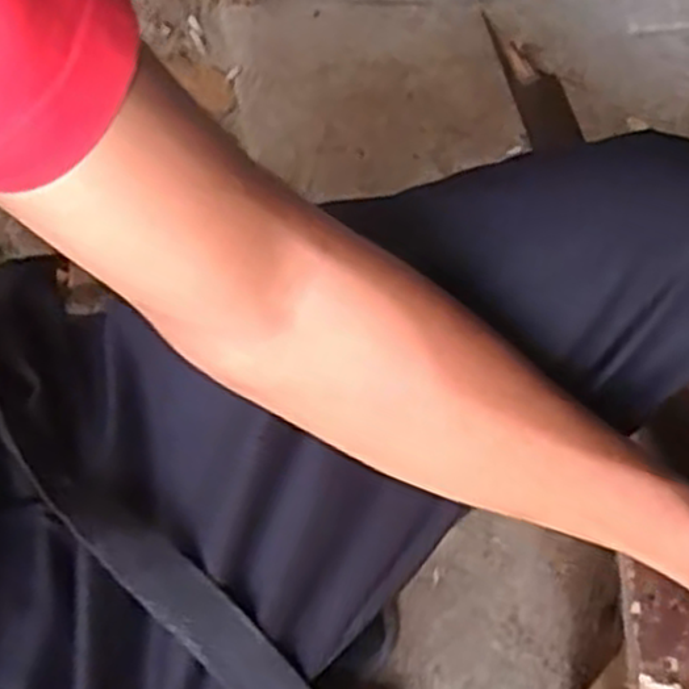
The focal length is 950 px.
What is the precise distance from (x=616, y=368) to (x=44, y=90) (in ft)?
0.95

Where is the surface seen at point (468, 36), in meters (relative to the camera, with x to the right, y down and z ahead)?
(0.137, -0.342, 1.011)

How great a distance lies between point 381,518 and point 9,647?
163 millimetres

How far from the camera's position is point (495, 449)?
0.40 metres

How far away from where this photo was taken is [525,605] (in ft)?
2.40

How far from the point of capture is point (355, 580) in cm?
46.5

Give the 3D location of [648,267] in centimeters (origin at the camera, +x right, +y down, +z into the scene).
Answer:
(14.0, -3.5, 42.4)

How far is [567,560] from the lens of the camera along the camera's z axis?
2.433 ft

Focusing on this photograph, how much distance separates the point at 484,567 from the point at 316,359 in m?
0.43

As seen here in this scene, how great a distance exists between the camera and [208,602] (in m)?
0.42

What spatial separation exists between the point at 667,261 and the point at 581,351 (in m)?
0.06

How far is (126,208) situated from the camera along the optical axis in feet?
1.00

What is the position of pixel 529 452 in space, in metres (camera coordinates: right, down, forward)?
(0.078, 0.045, 0.403)

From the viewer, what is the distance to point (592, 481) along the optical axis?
41.4 centimetres

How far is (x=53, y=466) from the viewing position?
1.366 ft

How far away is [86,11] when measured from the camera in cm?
27.7

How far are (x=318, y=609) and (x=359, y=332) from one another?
153 mm
